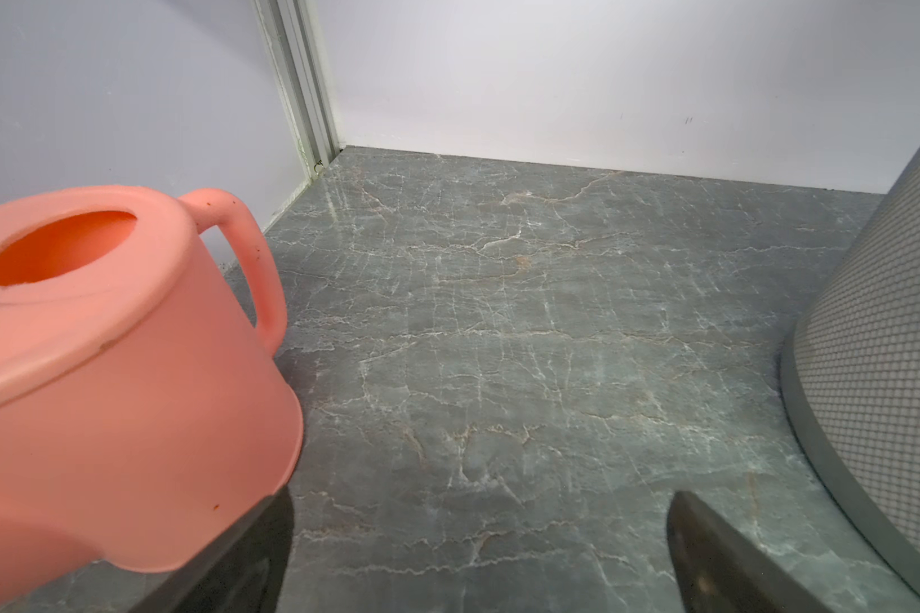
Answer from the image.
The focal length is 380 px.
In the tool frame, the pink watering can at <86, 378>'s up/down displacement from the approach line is 2.6 cm up.
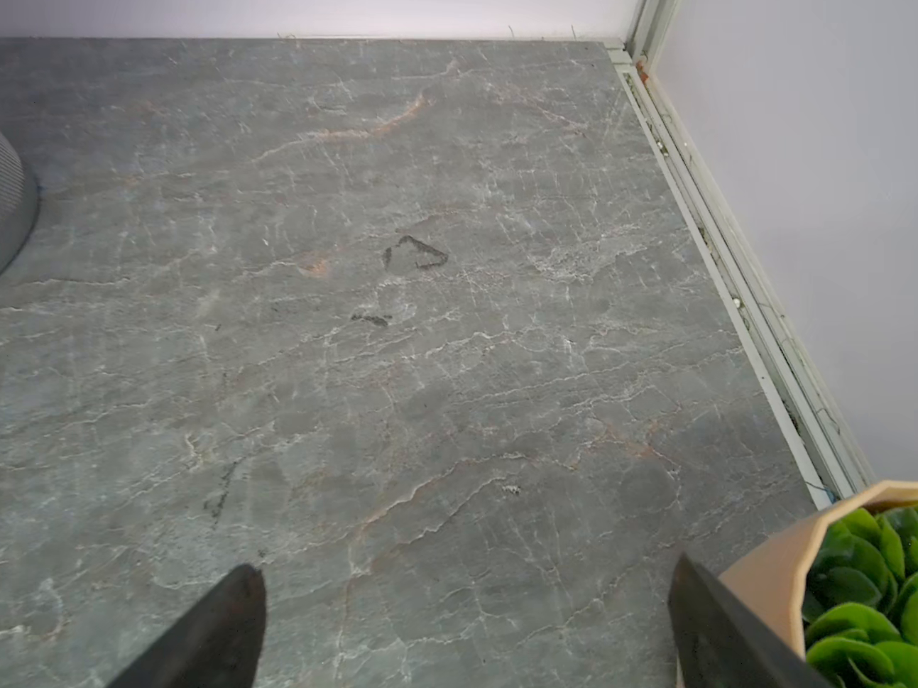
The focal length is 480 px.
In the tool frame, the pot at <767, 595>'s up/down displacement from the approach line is 6.6 cm down.
